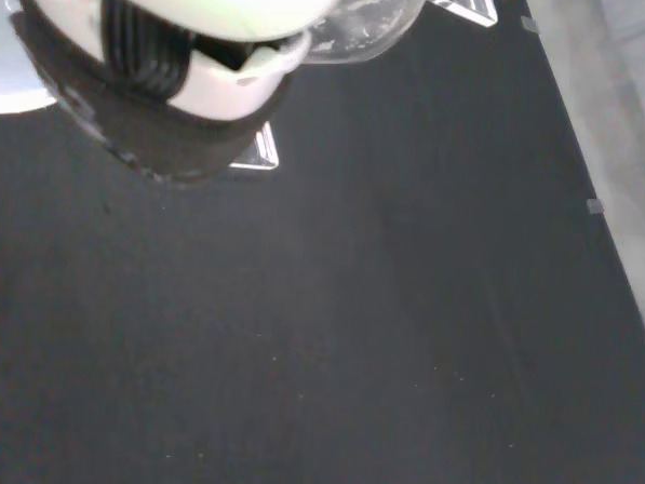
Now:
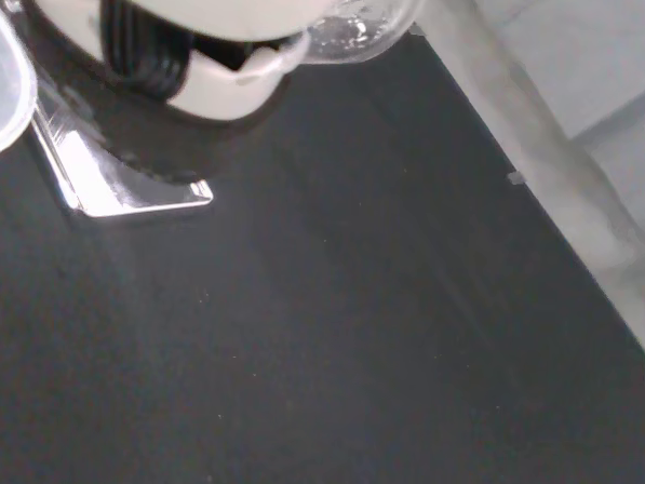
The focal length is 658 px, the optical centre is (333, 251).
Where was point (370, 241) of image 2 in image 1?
[425, 243]
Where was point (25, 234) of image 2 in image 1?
[79, 165]
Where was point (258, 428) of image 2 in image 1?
[263, 416]
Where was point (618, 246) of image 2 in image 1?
out of view
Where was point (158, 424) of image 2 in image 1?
[164, 390]
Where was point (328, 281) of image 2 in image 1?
[372, 277]
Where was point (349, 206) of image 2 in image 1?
[414, 202]
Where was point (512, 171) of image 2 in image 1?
[592, 197]
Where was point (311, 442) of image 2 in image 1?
[312, 442]
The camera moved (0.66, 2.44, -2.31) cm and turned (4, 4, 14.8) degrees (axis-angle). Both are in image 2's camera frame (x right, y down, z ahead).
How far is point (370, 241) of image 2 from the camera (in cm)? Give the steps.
Match in image 1: (425, 243)
Lens distortion: small
With the camera's turn undone = (425, 243) rotated by (-4, -4, -14.8) degrees = (380, 271)
Disparity in y = 271 - 241 = 30 px
Pixels from centre = 271 - 251 = 20 px
Depth = (focal length × move down - pixels from centre × move ahead) / disparity = (658 × 2.44 - 20 × (-2.31)) / 30 = (1605.52 - (-46.2)) / 30 = 1651.72 / 30 = 55.1 cm
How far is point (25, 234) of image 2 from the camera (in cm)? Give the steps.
Match in image 1: (79, 165)
Lens distortion: small
With the camera's turn undone = (79, 165) rotated by (-4, -4, -14.8) degrees = (18, 284)
Disparity in y = 284 - 234 = 50 px
Pixels from centre = 284 - 251 = 33 px
Depth = (focal length × move down - pixels from centre × move ahead) / disparity = (658 × 2.44 - 33 × (-2.31)) / 50 = (1605.52 - (-76.23)) / 50 = 1681.75 / 50 = 33.6 cm
